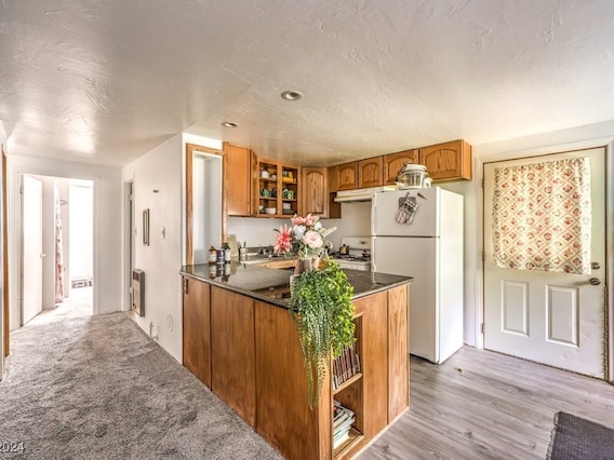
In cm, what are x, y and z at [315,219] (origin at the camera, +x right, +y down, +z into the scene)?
(5, -6, 170)

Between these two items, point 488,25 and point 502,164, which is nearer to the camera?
point 488,25

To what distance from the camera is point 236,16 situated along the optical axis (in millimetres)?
1237

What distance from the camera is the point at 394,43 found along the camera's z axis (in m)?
1.43

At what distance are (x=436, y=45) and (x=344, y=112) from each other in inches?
37.1

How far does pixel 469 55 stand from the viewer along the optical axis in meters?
1.53

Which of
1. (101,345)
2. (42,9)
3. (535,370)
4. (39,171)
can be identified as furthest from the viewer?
(39,171)

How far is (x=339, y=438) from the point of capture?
163cm

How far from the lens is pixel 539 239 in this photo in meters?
2.73

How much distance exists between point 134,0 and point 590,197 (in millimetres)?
3606

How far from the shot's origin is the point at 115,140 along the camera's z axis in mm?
3031

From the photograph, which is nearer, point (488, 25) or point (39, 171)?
point (488, 25)

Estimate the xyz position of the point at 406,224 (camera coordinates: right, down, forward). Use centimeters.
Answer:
(104, -6, 295)

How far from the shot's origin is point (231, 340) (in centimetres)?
203

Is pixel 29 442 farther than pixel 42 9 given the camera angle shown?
Yes

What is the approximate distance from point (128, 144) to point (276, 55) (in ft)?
7.99

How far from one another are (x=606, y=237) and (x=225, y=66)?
134 inches

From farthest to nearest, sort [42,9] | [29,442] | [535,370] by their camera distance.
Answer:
[535,370], [29,442], [42,9]

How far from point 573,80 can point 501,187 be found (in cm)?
132

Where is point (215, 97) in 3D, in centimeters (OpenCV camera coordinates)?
(-65, -94, 203)

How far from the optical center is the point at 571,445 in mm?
1744

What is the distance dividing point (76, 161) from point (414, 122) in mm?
4454

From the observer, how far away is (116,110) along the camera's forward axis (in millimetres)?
2226
